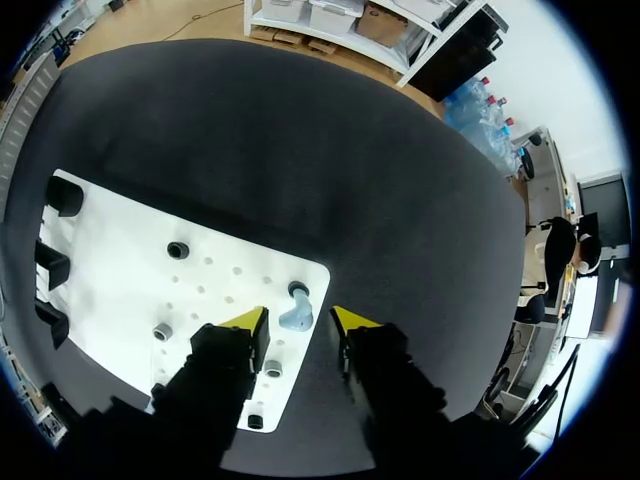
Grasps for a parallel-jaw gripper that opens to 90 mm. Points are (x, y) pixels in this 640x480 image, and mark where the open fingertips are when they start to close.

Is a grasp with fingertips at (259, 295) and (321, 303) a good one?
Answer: Yes

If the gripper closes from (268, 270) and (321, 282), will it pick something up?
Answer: No

